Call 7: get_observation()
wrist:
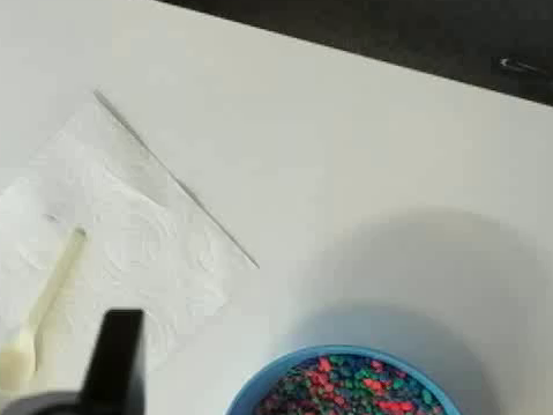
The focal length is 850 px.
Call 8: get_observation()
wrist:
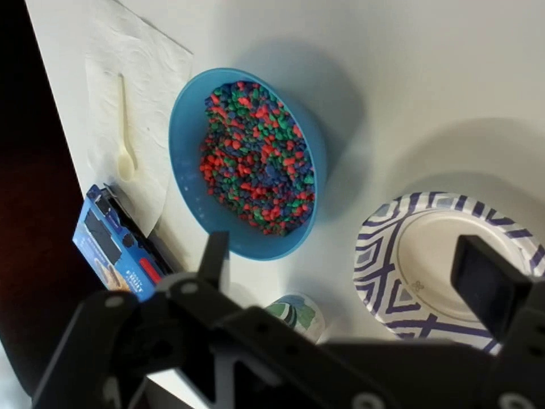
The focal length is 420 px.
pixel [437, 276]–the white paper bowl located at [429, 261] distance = 1.5 centimetres.
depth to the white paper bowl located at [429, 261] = 35.8 centimetres.
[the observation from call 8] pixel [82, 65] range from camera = 57.5 centimetres.
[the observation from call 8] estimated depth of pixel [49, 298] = 125.0 centimetres.
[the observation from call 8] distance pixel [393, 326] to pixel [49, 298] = 119.8 centimetres.
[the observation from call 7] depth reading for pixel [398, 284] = 60.7 centimetres.
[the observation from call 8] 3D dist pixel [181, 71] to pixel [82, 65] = 20.6 centimetres.
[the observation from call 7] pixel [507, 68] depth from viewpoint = 127.5 centimetres.
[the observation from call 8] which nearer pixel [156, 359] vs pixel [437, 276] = Pixel [156, 359].
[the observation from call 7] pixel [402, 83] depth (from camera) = 59.2 centimetres.
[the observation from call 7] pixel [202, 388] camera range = 64.3 centimetres.
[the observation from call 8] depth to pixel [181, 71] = 46.0 centimetres.
